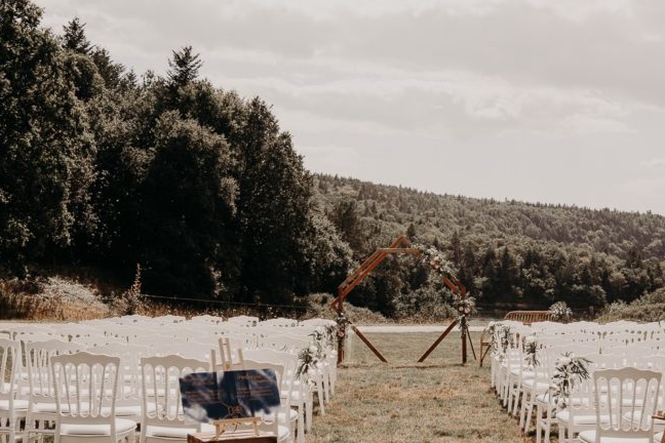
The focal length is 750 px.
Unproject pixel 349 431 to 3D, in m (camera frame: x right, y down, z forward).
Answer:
(0.22, 2.72, 9.55)

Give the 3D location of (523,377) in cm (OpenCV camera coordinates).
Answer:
(265, 217, 1009)

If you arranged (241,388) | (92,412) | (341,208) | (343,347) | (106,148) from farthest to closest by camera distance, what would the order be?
(341,208)
(106,148)
(343,347)
(92,412)
(241,388)

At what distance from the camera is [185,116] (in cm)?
4124

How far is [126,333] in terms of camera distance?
10.4m

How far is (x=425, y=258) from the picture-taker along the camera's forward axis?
1931 cm

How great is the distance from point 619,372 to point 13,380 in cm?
542

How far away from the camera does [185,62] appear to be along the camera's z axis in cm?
4566

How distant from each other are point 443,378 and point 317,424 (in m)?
5.23

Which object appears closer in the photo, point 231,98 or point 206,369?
point 206,369

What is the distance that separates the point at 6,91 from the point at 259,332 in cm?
1975

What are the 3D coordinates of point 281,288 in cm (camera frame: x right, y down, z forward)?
(-290, 391, 4343)

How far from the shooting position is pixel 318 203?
174ft

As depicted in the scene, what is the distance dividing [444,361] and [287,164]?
2721 cm

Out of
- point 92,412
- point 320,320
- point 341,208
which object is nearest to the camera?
point 92,412

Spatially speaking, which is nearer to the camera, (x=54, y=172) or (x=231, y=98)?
(x=54, y=172)

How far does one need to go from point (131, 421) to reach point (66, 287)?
2780 centimetres

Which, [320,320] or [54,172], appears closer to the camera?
[320,320]

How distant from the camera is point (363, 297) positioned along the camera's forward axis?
180 ft

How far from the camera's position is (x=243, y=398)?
573cm

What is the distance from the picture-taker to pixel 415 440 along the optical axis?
8.97 meters

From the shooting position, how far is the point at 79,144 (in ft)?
106

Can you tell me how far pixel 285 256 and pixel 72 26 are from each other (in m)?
22.6
